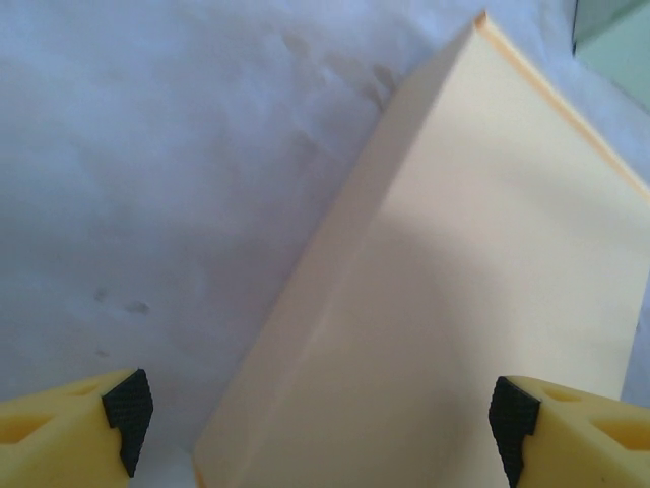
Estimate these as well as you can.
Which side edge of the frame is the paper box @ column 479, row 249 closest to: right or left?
right
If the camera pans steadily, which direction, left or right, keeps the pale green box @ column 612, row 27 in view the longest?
right
